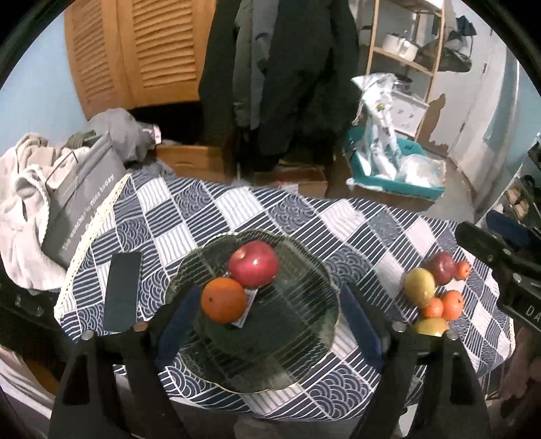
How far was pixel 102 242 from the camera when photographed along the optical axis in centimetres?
33.1

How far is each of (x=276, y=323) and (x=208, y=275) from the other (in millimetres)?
138

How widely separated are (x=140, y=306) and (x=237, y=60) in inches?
23.75

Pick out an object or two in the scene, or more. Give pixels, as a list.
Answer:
- ribbed glass plate (304,338)

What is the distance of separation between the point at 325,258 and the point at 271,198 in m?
0.158

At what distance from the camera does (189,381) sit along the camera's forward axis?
0.711ft

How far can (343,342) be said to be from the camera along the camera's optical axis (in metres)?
0.258

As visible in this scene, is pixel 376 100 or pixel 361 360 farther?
pixel 376 100

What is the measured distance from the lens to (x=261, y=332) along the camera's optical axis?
11.08 inches

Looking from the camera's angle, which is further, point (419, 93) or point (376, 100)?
point (419, 93)

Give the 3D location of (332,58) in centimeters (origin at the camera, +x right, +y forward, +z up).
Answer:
(17.4, 40.8, 46.4)

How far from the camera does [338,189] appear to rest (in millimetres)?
684

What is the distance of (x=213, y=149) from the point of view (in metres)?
0.756

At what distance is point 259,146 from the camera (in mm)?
575

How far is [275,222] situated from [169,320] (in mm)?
327

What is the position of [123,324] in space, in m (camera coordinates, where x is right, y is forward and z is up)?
(-0.242, 0.254, -0.160)

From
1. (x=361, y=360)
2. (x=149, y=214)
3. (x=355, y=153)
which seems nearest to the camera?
(x=361, y=360)

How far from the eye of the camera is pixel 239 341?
0.271 m
